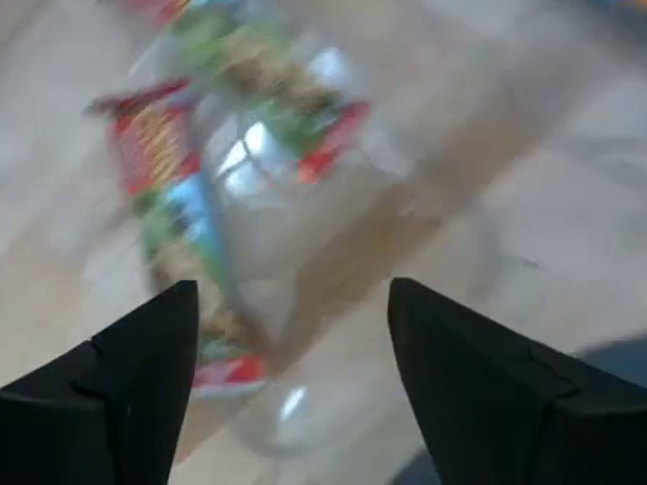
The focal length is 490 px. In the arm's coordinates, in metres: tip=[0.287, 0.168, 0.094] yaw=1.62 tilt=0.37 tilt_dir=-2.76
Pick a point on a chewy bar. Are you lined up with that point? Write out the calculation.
Chewy bar: pixel (229, 35)
Spot straight below the gripper: (307, 262)
Gap right in the picture: about -0.029 m
Gap up in the picture: about 0.092 m
Picture right, in the arm's axes = (cos(yaw), sin(yaw)) = (cos(1.62), sin(1.62)) = (-0.049, 0.999)
Picture up, in the arm's axes = (-sin(yaw), cos(yaw)) = (-0.999, -0.049)
Move = gap right * picture right + gap up * picture up = -0.029 * (-0.049, 0.999) + 0.092 * (-0.999, -0.049) = (-0.090, -0.033) m
Target = tip + move = (0.287, 0.168) + (-0.090, -0.033) = (0.197, 0.135) m
Distance to move = sqrt((-0.090)^2 + (-0.033)^2) = 0.096 m
Lined up (within 0.02 m)? 0.096 >= 0.02, so no
